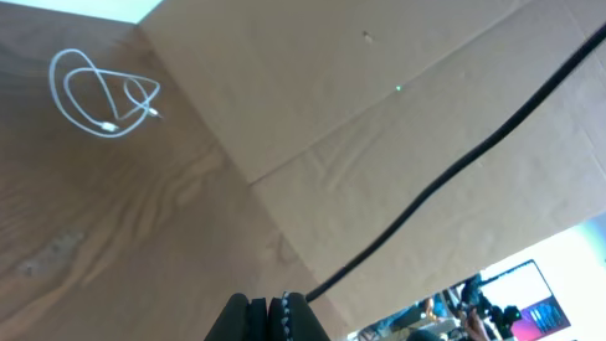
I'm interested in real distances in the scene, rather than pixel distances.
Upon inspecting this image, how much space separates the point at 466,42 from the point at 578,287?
3.019 m

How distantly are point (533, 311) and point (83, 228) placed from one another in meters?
2.883

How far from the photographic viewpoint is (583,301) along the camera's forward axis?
3047mm

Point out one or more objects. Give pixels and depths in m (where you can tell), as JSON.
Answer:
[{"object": "white cable", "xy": [102, 96]}, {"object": "cardboard wall", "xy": [366, 110], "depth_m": 0.802}, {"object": "black cable", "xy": [468, 159]}]

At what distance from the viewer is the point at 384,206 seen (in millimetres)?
848

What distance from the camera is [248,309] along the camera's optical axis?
0.270 feet

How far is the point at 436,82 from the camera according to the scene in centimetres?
77.4

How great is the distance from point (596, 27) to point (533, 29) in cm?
9.8

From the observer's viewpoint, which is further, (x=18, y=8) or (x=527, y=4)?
(x=527, y=4)

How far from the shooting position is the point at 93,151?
1.610 feet

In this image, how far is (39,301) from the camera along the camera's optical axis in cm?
32.7

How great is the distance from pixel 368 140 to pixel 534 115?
0.300m

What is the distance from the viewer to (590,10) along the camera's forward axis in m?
0.718

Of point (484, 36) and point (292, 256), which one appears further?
point (292, 256)

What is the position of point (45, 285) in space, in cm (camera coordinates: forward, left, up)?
(33.9, 23.1, -10.3)

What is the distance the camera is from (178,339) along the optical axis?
0.447m

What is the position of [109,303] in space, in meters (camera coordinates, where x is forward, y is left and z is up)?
(0.392, 0.196, -0.135)

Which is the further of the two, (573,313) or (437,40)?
(573,313)
